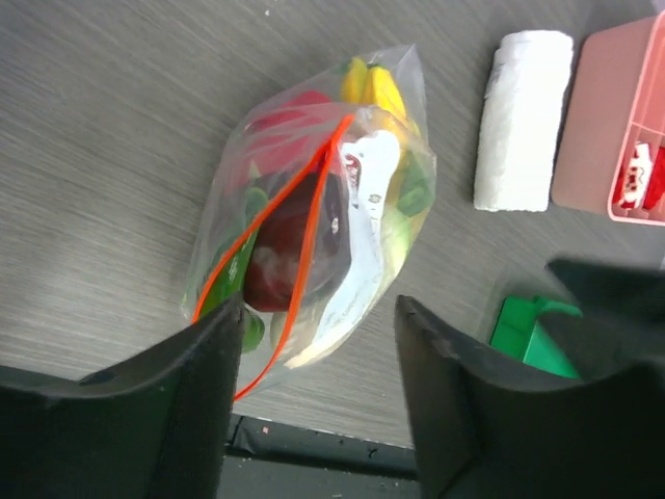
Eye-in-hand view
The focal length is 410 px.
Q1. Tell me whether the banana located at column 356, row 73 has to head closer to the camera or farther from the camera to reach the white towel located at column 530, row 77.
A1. Farther

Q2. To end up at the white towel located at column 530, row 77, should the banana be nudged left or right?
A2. Right

